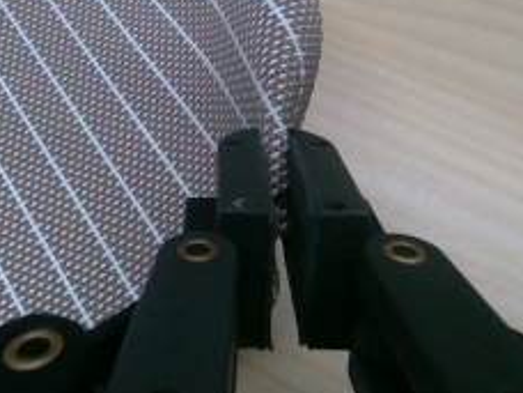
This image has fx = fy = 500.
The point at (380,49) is 0 millimeters above the table.
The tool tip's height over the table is 33 millimeters.
